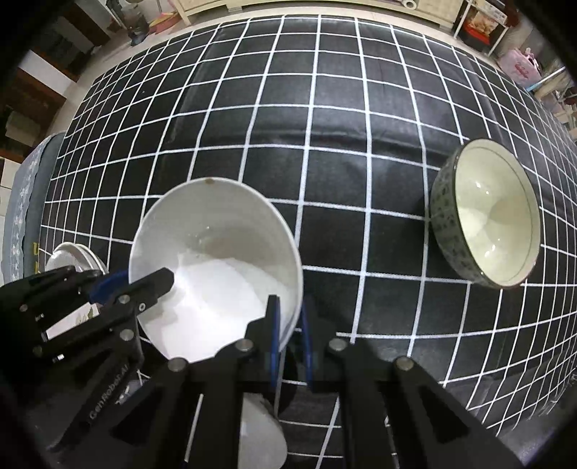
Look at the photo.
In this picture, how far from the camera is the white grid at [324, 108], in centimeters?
That's 19.7 centimeters.
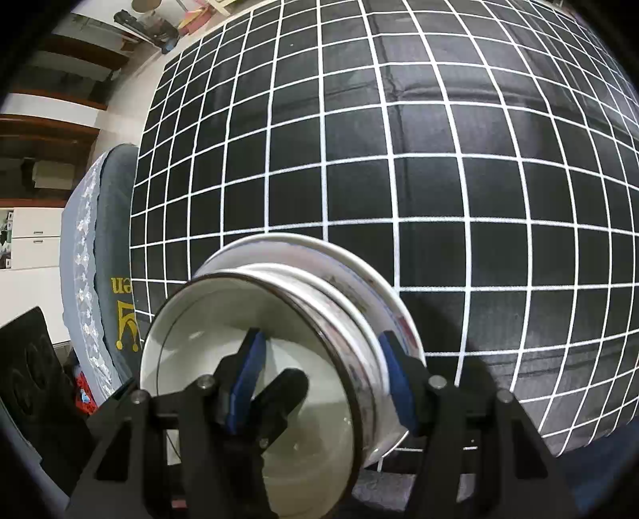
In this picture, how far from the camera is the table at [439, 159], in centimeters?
That's 13.7 centimeters.
